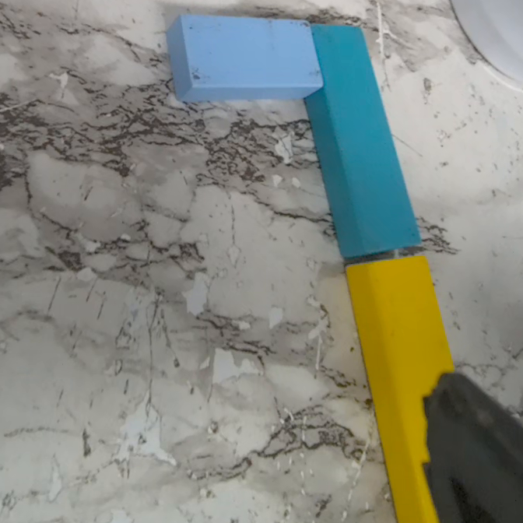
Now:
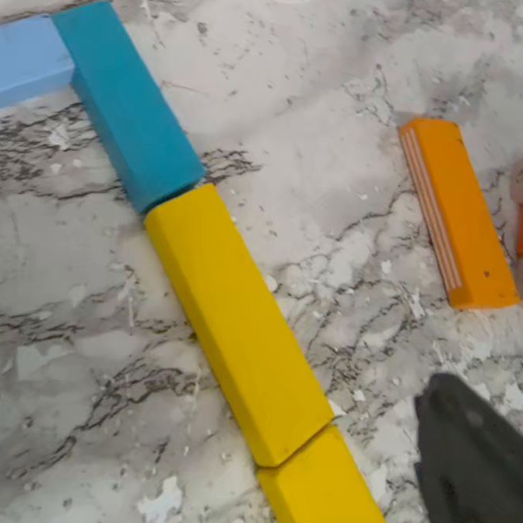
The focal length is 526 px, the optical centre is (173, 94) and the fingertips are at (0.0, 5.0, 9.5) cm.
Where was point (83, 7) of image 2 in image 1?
[333, 25]
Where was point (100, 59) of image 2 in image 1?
[345, 87]
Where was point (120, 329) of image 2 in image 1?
[306, 368]
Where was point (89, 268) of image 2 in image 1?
[290, 295]
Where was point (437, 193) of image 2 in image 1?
out of view
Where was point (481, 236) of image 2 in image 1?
out of view
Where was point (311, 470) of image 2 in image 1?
out of view
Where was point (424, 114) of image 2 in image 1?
out of view
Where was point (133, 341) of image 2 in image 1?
[315, 385]
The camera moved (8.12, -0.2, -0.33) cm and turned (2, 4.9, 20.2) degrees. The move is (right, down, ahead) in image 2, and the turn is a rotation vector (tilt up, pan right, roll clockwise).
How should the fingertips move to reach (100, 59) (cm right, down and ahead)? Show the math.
Match in image 1: (345, 87)
Lens distortion: small
Corrected for the turn = (345, 87) rotated by (-2, -4.9, -20.2) degrees = (288, 55)
Shift in x = 288 - 100 = 188 px
Pixels from centre = 288 - 173 = 115 px
Depth = (focal length · move right - pixels from centre · move ahead) / shift = (526 · 8.12 - 115 · (-0.33)) / 188 = (4271.12 - (-37.95)) / 188 = 4309.07 / 188 = 22.9 cm
Right of the camera = (x - centre x) · depth / focal length = (100 - 173) · 22.9 / 526 = -3.2 cm
Down from the camera = (y - centre y) · depth / focal length = (59 - 94) · 22.9 / 526 = -1.5 cm
Offset = (right, down, depth) - fingertips = (-3.2, -1.5, 22.9) - (0.0, 5.0, 9.5) = (-3.2, -6.5, 13.4) cm
Between the fingers? no
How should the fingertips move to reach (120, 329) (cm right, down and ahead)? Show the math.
Match in image 1: (306, 368)
Lens distortion: small
Corrected for the turn = (306, 368) rotated by (-2, -4.9, -20.2) degrees = (350, 329)
Shift in x = 350 - 120 = 230 px
Pixels from centre = 350 - 173 = 177 px
Depth = (focal length · move right - pixels from centre · move ahead) / shift = (526 · 8.12 - 177 · (-0.33)) / 230 = (4271.12 - (-58.41)) / 230 = 4329.53 / 230 = 18.8 cm
Right of the camera ≈ -1.9 cm
Down from the camera ≈ 7.9 cm
Offset = (right, down, depth) - fingertips = (-1.9, 7.9, 18.8) - (0.0, 5.0, 9.5) = (-1.9, 2.9, 9.3) cm
Between the fingers? no
